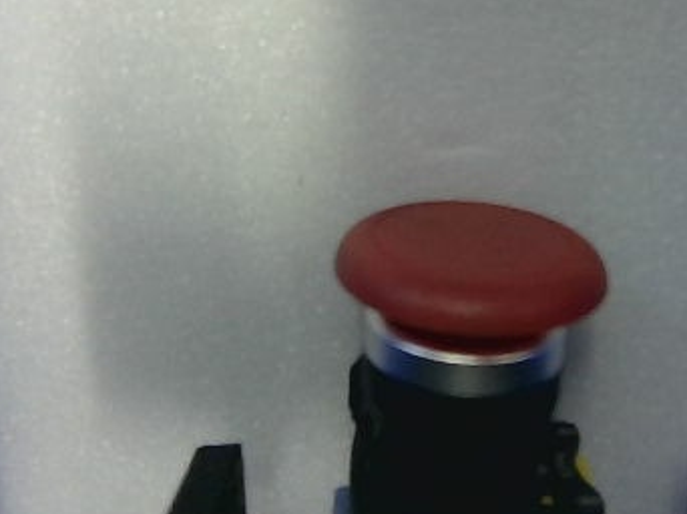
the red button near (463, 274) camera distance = 12 centimetres
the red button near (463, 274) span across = 4 centimetres
